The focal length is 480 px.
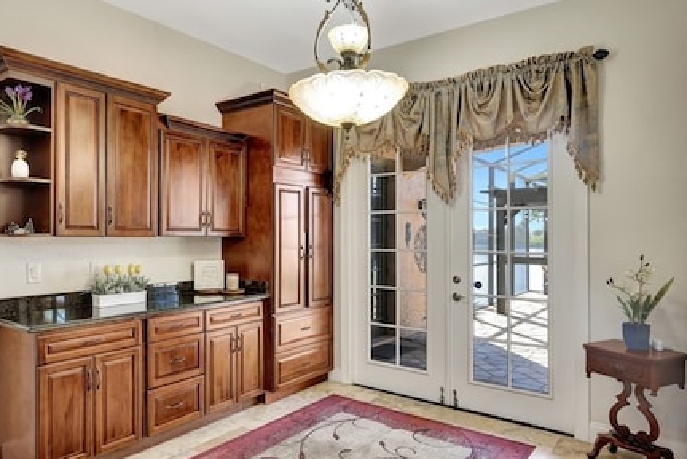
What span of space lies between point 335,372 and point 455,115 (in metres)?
2.52

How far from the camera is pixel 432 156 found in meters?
3.91

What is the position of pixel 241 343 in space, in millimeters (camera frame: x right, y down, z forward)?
(-803, 887, 3647)

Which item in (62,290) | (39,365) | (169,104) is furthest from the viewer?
(169,104)

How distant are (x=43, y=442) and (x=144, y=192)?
5.41 ft

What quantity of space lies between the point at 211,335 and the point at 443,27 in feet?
9.84

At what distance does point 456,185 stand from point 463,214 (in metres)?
0.23

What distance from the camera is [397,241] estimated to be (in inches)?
166

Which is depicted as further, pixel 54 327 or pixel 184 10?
pixel 184 10

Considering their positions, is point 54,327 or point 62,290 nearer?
point 54,327

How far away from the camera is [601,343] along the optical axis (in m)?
3.10

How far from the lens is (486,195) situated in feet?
12.5

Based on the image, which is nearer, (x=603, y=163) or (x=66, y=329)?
(x=66, y=329)

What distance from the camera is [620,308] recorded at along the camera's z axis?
3291mm

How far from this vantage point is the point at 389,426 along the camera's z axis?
3.47 metres

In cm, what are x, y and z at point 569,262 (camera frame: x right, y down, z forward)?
(155, 23, 348)

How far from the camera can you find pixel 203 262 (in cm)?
386

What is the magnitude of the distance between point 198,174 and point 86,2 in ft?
4.54

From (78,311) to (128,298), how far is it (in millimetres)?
305

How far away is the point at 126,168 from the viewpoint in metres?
3.13

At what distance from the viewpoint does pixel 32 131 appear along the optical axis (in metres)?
2.73

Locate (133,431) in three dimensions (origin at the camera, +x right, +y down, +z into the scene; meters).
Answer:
(-1.32, 1.26, 2.85)

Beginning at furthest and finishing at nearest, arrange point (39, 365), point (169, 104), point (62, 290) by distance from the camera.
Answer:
point (169, 104), point (62, 290), point (39, 365)
